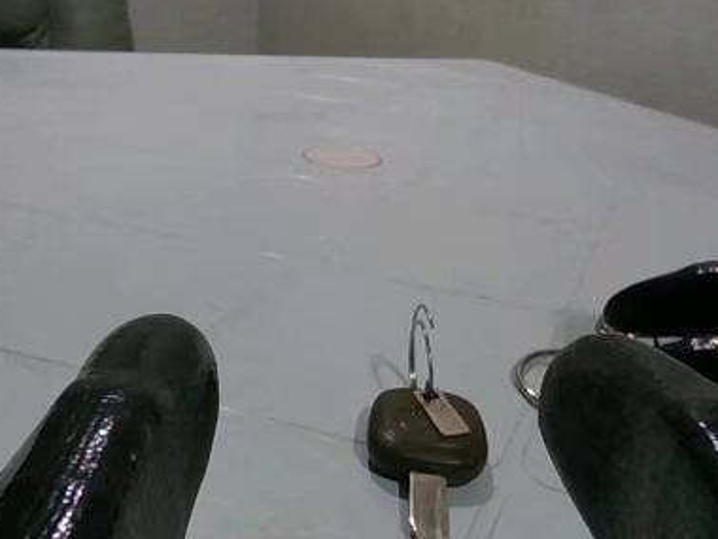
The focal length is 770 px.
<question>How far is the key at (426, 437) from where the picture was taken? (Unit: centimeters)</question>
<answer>21.5 cm.</answer>
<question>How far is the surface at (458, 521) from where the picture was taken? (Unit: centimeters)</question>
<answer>19.9 cm.</answer>
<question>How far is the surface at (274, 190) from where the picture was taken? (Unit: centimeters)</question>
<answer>43.0 cm.</answer>
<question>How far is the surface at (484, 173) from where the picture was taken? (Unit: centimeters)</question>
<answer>50.2 cm.</answer>
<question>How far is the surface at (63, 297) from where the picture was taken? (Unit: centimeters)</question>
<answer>28.9 cm.</answer>
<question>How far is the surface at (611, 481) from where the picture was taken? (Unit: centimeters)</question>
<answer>8.6 cm.</answer>
